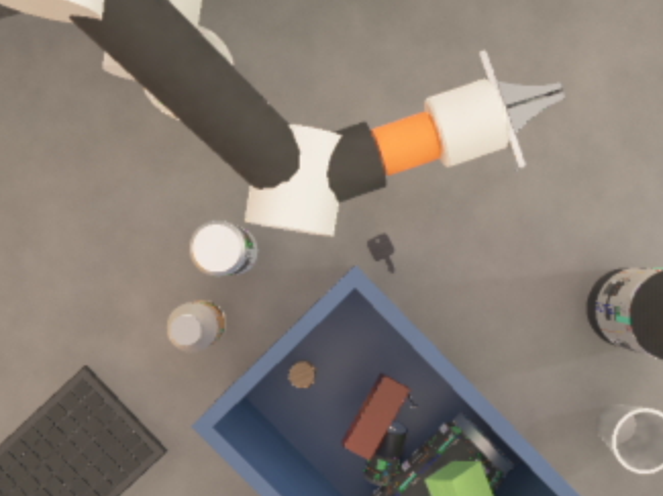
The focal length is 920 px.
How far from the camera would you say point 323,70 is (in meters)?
1.021

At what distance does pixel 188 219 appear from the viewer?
40.18 inches

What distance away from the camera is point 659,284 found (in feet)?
2.645

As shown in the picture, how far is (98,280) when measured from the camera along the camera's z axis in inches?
40.19

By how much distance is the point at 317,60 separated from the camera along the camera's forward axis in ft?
3.352

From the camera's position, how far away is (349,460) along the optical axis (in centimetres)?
100.9

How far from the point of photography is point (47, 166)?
1024 millimetres

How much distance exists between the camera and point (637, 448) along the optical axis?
3.195ft

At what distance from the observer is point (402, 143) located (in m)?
0.759
